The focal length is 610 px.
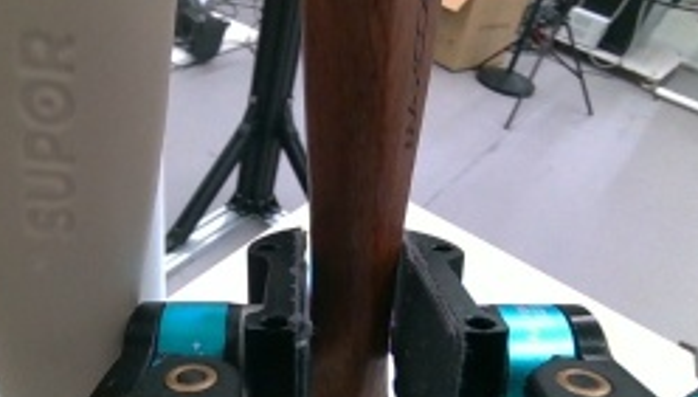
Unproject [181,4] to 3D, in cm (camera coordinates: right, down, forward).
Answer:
(-65.6, -75.4, 240.0)

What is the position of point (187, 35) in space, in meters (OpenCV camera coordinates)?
(-0.635, -0.634, 2.396)

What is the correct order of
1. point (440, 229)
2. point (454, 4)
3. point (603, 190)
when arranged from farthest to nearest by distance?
1. point (454, 4)
2. point (603, 190)
3. point (440, 229)

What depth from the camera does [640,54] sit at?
12.055 feet

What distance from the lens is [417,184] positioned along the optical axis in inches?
82.40

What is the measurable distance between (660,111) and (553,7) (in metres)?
0.777

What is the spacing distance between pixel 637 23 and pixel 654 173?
1.304 meters

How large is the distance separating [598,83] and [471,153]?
1336 mm

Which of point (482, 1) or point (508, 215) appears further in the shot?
point (482, 1)

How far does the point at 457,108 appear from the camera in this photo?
2669 mm

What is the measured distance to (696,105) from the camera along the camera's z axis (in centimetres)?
332.3

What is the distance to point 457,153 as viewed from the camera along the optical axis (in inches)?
91.77

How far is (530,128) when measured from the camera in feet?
8.760

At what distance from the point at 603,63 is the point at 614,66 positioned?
0.058 m

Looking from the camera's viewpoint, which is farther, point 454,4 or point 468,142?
point 454,4

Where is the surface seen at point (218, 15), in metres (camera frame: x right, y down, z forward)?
(-0.517, -0.713, 2.423)

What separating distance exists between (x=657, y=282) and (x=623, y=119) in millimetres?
1265

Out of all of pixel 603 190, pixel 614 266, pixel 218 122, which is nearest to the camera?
pixel 614 266

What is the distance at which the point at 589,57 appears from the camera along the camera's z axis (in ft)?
11.624

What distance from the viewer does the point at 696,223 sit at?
90.73 inches

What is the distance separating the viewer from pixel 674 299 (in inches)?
74.17

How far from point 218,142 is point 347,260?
1.965 m

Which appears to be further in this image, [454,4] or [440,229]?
[454,4]
